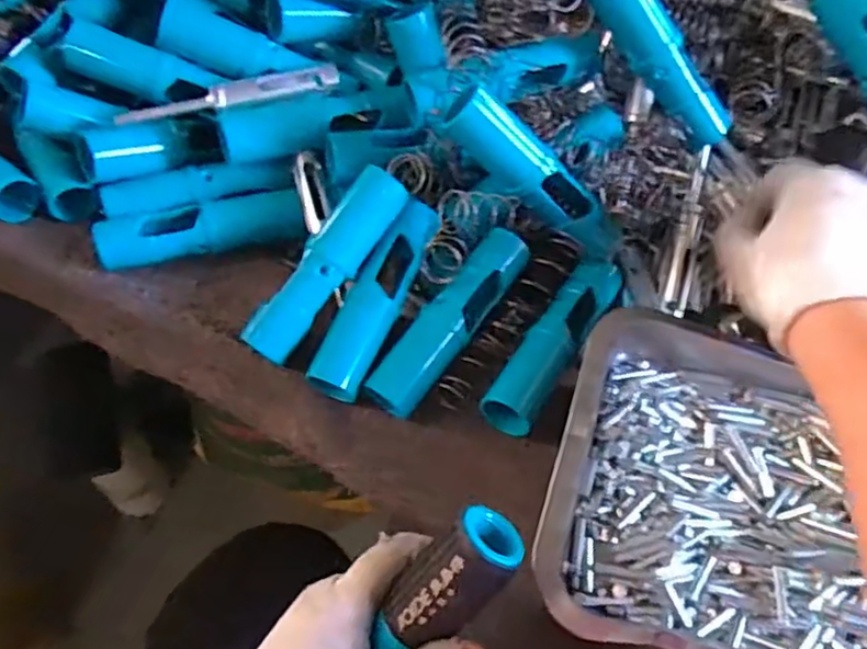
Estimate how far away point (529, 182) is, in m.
0.38
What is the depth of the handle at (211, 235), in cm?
43.1
